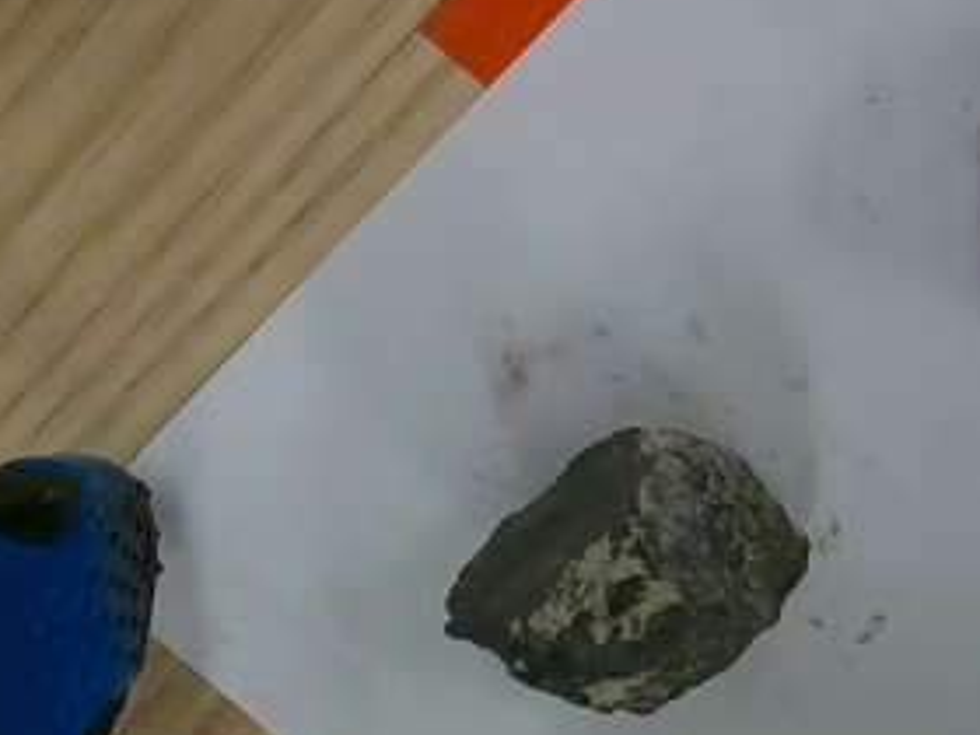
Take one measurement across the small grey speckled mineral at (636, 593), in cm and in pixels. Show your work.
Physical size ~ 1.9 cm
Edges: (548, 492), (709, 677)
Size in the image = sqrt((709 - 548)**2 + (677 - 492)**2) = 245 px
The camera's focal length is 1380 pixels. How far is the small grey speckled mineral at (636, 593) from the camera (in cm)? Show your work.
Depth = focal length * physical size / size in the image = 1380 * 1.9 / 245 = 10.7 cm
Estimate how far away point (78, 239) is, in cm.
11.3
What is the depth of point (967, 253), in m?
0.109
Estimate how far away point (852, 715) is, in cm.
12.6
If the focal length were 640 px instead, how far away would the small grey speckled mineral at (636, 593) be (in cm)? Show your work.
Depth = focal length * physical size / size in the image = 640 * 1.9 / 245 = 5.0 cm
